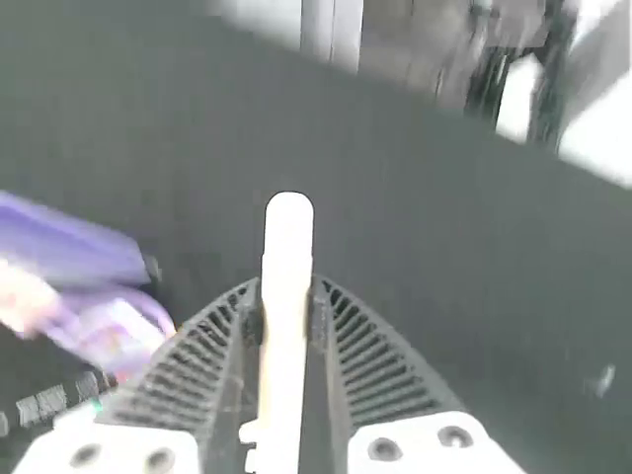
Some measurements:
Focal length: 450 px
I'm trying to tell which is farther from the camera, the spot at (304, 263) or the spot at (155, 400).
Answer: The spot at (304, 263).
What distance separates the spot at (401, 394) from the camera?
Answer: 89 mm.
what depth is the spot at (445, 422) at
Answer: 79 mm.
